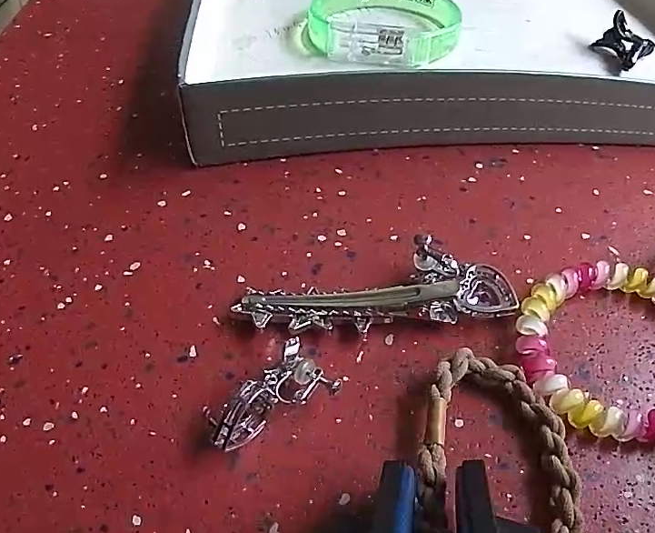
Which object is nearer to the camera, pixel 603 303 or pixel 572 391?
pixel 572 391

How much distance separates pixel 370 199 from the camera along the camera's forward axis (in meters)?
0.191

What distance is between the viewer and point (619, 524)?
4.59 inches

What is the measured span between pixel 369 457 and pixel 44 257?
13.1 cm

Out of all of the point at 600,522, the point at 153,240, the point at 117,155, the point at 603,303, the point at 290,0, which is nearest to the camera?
the point at 600,522

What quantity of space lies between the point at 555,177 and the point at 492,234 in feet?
0.145

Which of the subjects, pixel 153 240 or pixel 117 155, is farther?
pixel 117 155

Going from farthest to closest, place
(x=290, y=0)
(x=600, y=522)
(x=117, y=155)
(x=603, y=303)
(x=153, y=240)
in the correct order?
(x=290, y=0) → (x=117, y=155) → (x=153, y=240) → (x=603, y=303) → (x=600, y=522)

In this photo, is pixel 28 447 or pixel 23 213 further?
pixel 23 213

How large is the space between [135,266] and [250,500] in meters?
0.086

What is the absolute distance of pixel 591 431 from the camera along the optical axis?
0.436ft

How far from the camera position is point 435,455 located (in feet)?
0.419

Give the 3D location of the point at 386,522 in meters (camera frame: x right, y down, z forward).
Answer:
(0.009, 0.044, 0.089)

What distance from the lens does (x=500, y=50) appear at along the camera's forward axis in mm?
254

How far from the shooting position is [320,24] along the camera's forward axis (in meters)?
0.239

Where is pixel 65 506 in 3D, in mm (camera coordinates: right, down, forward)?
(-71, 59, 126)

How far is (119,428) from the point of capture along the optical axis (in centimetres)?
14.0

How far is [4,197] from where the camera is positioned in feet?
0.668

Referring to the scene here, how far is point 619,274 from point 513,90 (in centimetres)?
7.6

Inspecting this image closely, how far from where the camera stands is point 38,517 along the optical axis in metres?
0.124

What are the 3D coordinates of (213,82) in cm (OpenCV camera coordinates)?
(-3.9, -6.0, 17.5)

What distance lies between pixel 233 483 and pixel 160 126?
0.152 meters
